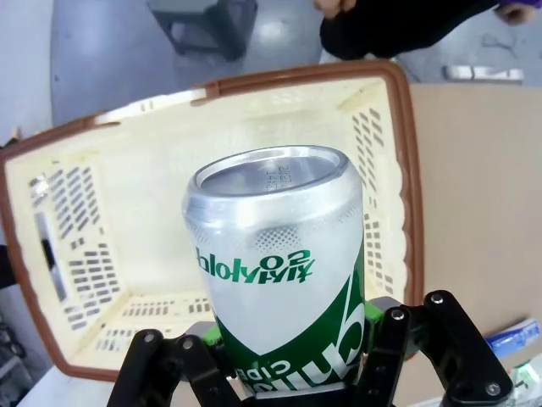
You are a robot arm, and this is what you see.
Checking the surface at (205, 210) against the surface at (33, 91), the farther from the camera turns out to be the surface at (33, 91).
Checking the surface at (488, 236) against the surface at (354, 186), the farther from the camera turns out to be the surface at (488, 236).
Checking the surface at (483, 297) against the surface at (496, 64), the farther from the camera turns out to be the surface at (496, 64).
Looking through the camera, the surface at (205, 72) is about 1.24 m away.
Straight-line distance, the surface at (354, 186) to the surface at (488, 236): 0.47 m.
